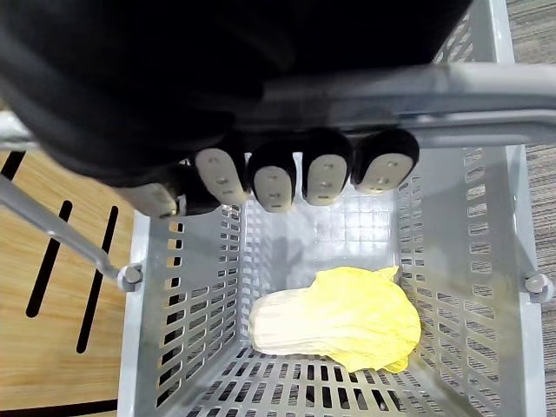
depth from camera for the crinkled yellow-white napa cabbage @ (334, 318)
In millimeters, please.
That's 292 mm.
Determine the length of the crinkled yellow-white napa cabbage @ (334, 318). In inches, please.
7 in, roughly.
